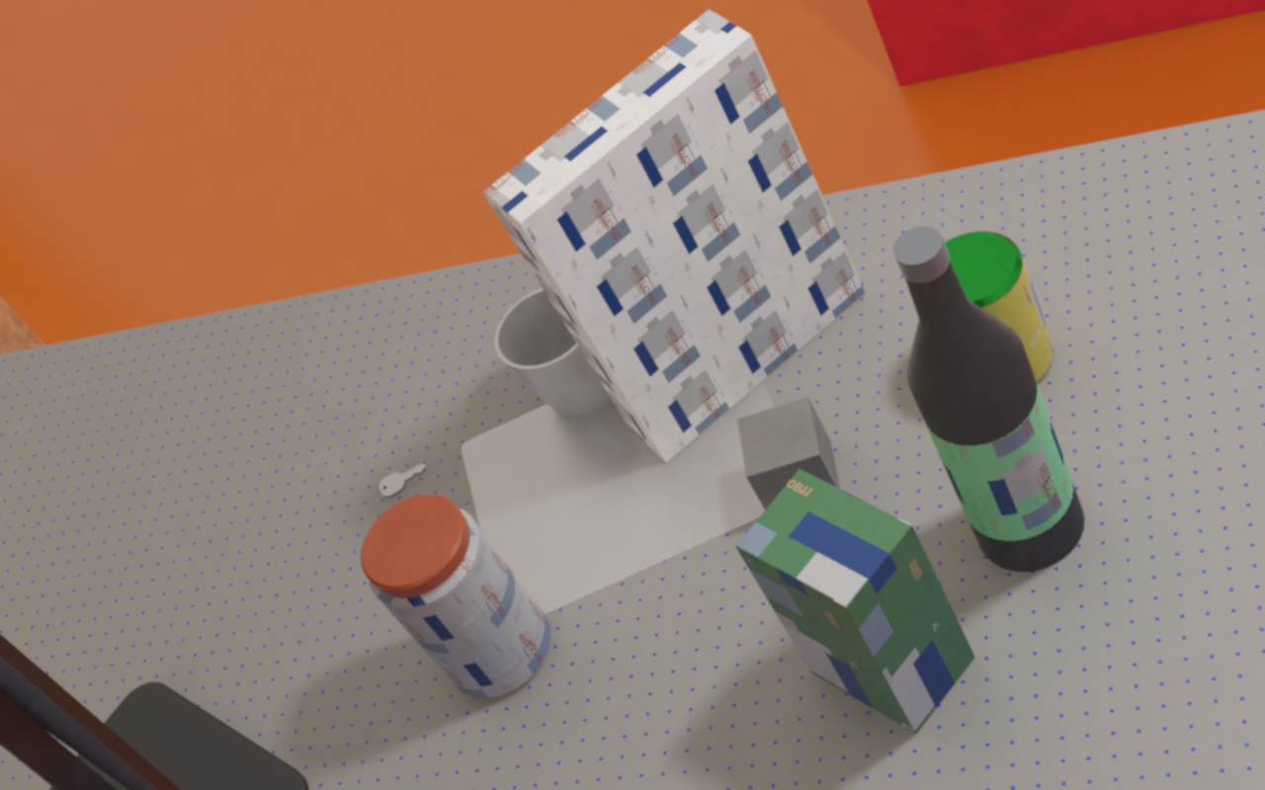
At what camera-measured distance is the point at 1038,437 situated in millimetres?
1268

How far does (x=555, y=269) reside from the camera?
1377 mm

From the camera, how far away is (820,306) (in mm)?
1550

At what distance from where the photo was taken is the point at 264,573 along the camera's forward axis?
163.1cm

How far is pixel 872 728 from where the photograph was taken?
132.9 cm

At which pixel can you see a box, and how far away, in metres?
(858, 598), 1.203 metres

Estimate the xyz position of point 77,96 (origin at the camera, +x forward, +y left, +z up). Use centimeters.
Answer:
(390.6, 109.8, 59.2)

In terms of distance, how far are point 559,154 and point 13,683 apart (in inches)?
19.94

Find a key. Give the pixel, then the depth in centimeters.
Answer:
(398, 481), 163.3 centimeters

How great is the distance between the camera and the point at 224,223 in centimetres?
346.7

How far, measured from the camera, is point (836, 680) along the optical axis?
1.344 meters

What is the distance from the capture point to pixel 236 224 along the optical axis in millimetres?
3452

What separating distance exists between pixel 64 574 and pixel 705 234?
2.211 ft

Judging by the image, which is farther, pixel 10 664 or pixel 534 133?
pixel 534 133

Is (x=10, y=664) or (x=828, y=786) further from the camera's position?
(x=828, y=786)

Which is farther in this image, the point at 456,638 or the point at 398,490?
the point at 398,490

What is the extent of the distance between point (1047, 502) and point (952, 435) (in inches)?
4.02

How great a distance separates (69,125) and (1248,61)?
2236mm

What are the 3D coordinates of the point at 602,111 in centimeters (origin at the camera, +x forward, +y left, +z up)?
(137.9, 2.1, 19.9)
